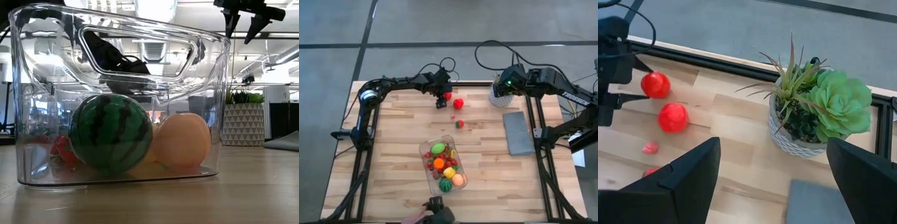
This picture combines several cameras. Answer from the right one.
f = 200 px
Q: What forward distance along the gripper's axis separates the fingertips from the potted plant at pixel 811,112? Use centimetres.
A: roughly 14.3 centimetres
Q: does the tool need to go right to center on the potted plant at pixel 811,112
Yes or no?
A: yes
